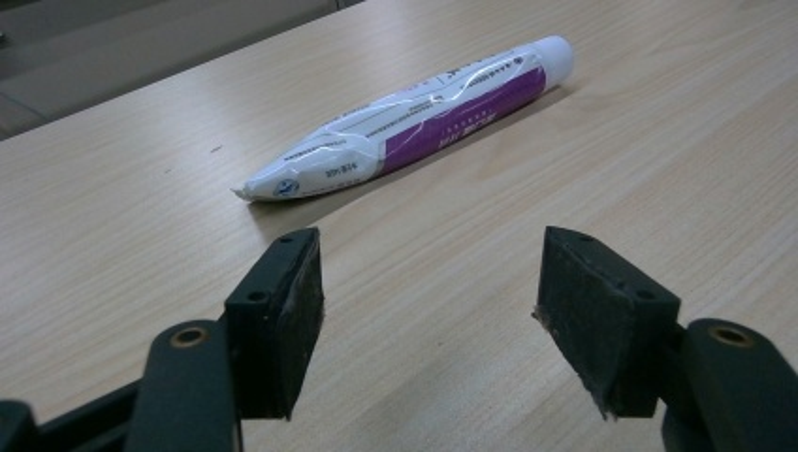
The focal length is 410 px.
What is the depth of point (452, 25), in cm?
35.6
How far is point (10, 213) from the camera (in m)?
0.25
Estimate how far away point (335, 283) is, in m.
0.16
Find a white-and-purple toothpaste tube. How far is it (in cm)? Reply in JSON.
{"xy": [383, 136], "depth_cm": 20.0}
